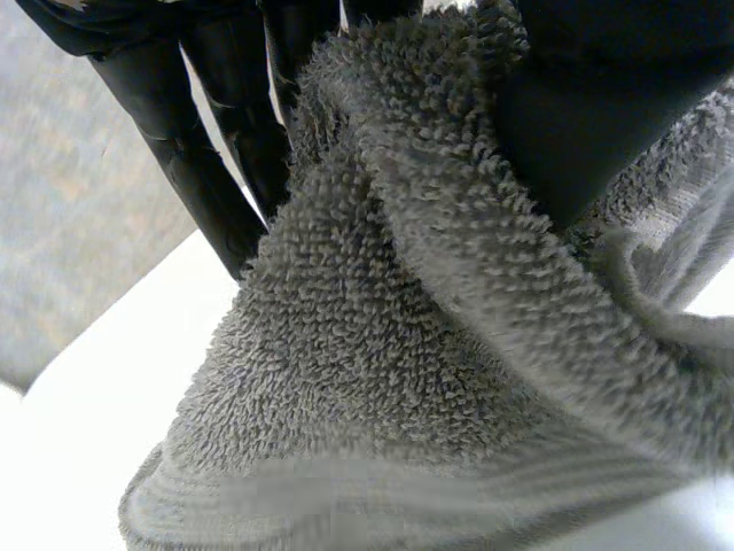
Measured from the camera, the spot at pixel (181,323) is 18.5 inches away.
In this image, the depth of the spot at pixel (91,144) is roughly 21.9 inches.
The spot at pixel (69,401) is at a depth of 19.8 inches.
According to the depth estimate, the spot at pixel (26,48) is 19.6 inches from the camera.
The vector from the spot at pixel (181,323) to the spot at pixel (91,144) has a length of 10.8 inches.
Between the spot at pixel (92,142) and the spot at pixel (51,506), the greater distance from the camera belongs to the spot at pixel (92,142).
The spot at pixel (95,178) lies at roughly 22.5 inches from the camera.
